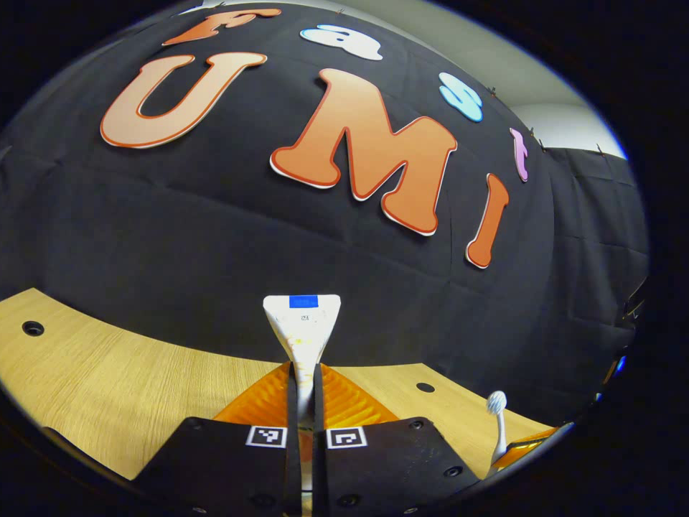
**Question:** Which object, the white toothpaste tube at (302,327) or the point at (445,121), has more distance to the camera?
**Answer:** It would be the point at (445,121).

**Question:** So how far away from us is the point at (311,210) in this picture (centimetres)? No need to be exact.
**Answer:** Depth: 38 centimetres.

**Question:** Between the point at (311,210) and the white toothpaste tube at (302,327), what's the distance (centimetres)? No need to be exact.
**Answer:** The distance is about 29 centimetres.

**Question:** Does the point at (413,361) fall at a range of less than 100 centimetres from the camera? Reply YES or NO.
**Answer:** YES

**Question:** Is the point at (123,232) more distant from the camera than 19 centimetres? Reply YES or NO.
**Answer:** YES

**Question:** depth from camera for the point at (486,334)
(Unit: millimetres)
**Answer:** The camera is 741 millimetres from the point at (486,334).

